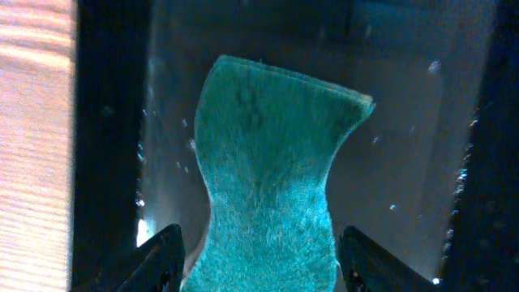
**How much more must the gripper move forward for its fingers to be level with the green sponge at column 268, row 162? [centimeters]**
Approximately 2.3 cm

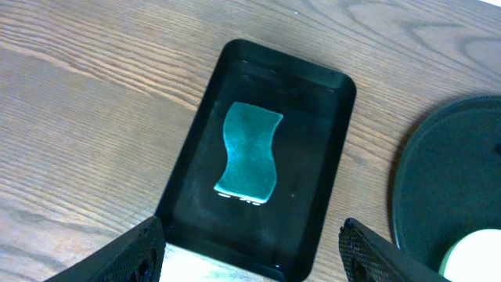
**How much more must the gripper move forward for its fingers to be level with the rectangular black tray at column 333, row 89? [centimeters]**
Approximately 29.0 cm

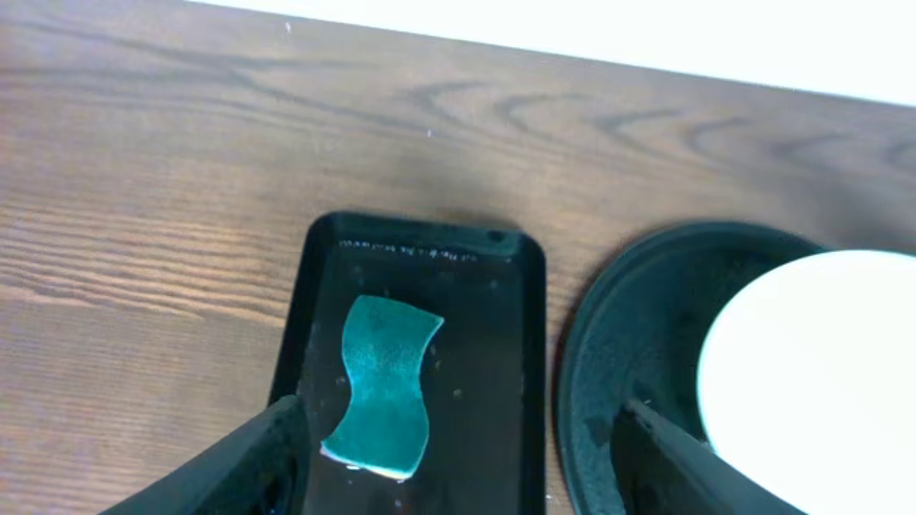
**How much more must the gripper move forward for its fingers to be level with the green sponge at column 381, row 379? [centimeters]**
Approximately 18.2 cm

